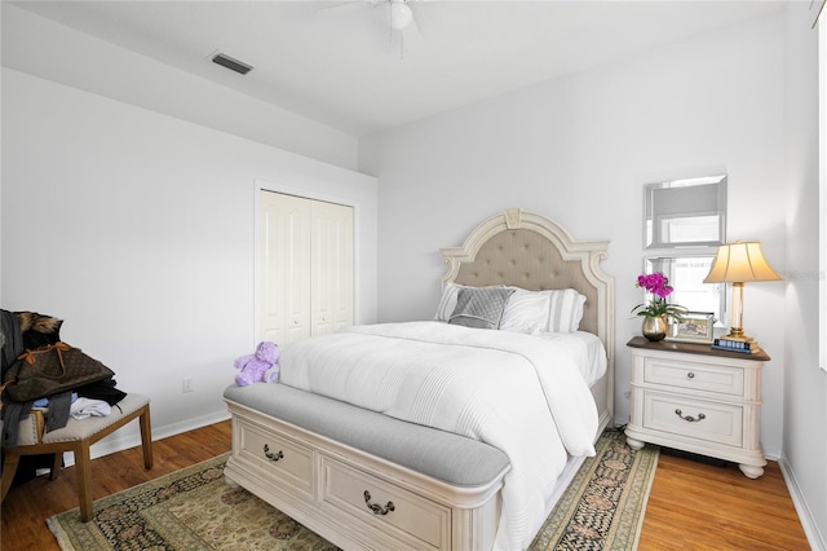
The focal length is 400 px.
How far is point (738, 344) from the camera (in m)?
2.295
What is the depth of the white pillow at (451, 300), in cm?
344.8
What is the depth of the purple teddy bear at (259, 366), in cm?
222.1
